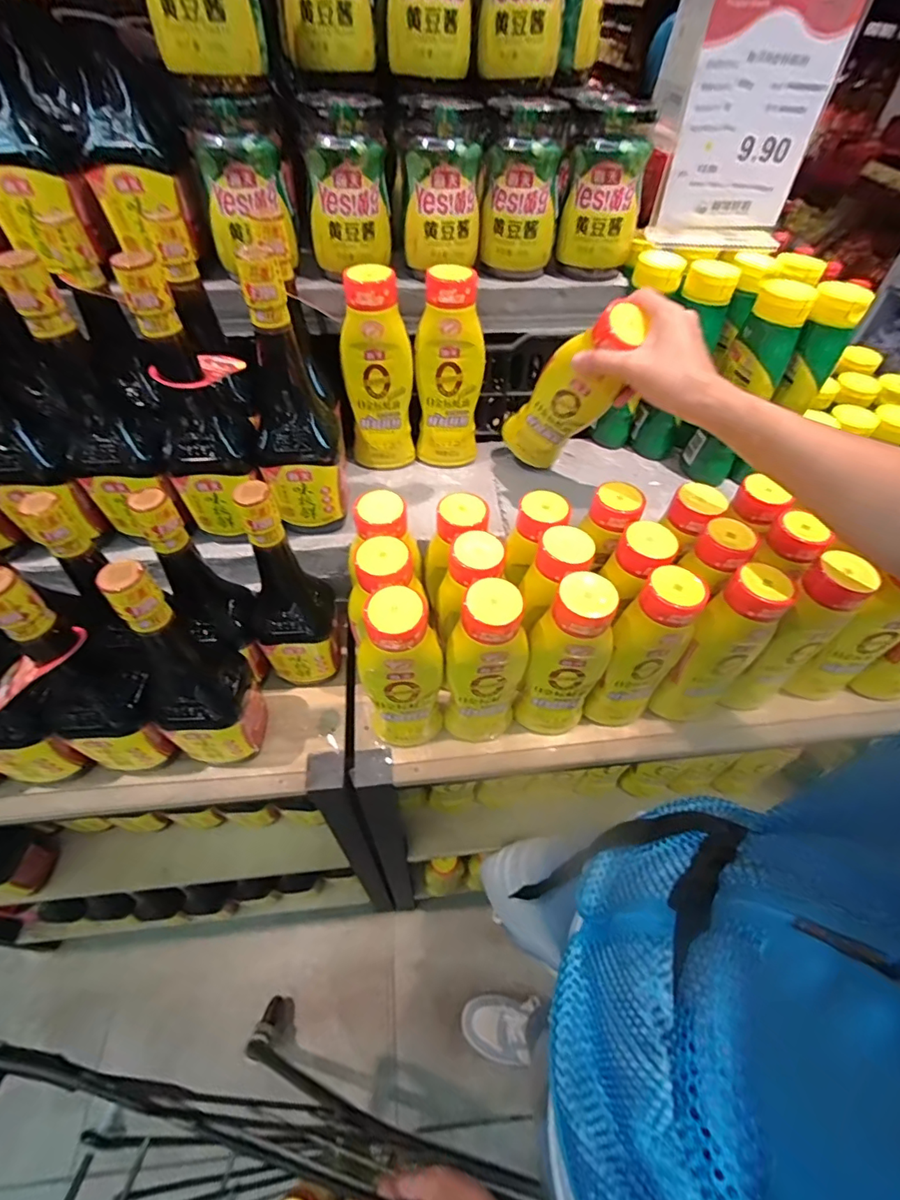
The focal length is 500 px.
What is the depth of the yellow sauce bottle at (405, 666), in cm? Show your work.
Opposite edges: (399, 586), (399, 747)
Actual size ≈ 16.1 cm
Apparent size = 747 − 586 = 161 px
Distance from the camera = focal length × actual size ÷ apparent size = 500 × 16.1 ÷ 161 = 50.0 cm
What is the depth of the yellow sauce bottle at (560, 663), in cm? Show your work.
Opposite edges: (586, 572), (551, 735)
Actual size ≈ 17.1 cm
Apparent size = √((586 − 551)² + (735 − 572)²) = 167 px
Distance from the camera = focal length × actual size ÷ apparent size = 500 × 17.1 ÷ 167 = 51.2 cm
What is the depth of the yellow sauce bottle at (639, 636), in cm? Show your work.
Opposite edges: (686, 569), (601, 725)
Actual size ≈ 18.3 cm
Apparent size = √((686 − 601)² + (725 − 569)²) = 178 px
Distance from the camera = focal length × actual size ÷ apparent size = 500 × 18.3 ÷ 178 = 51.4 cm
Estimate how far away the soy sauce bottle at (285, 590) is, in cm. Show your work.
Opposite edges: (267, 485), (297, 687)
Actual size ≈ 21.5 cm
Apparent size = √((297 − 267)² + (687 − 485)²) = 204 px
Distance from the camera = focal length × actual size ÷ apparent size = 500 × 21.5 ÷ 204 = 52.7 cm
